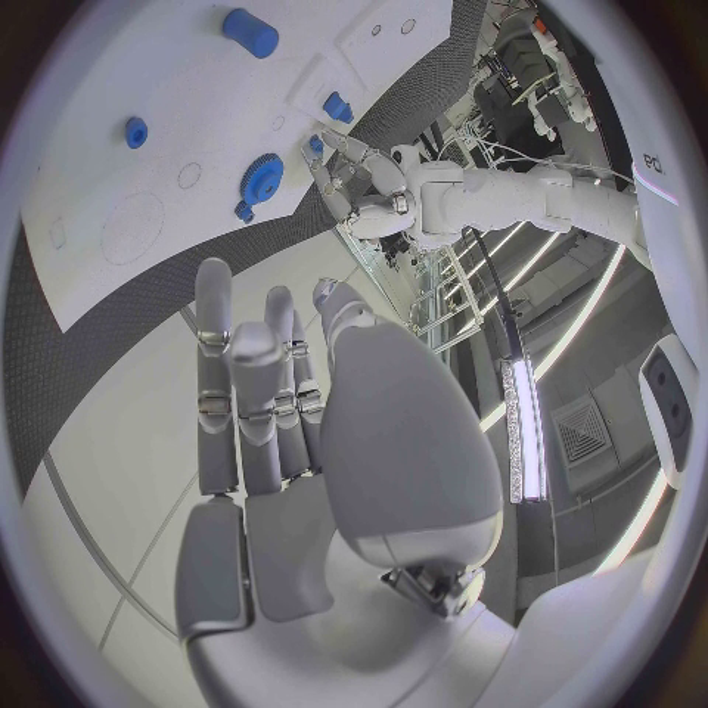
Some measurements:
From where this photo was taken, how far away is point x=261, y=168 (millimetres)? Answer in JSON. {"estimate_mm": 187}
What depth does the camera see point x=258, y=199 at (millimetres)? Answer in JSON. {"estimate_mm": 217}
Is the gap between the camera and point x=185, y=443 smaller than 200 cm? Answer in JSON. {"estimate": true}
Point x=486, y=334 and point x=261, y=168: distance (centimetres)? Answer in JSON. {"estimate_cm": 277.4}
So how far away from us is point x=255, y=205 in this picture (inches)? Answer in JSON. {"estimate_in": 10.2}
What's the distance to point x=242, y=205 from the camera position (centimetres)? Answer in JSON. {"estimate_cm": 22.0}
